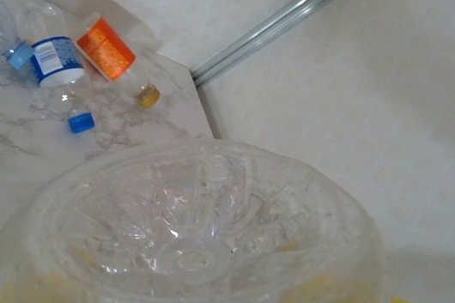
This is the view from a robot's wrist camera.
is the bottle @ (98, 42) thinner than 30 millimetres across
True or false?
false

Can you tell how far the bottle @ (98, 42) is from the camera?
about 475 millimetres

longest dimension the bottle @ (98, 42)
about 158 millimetres

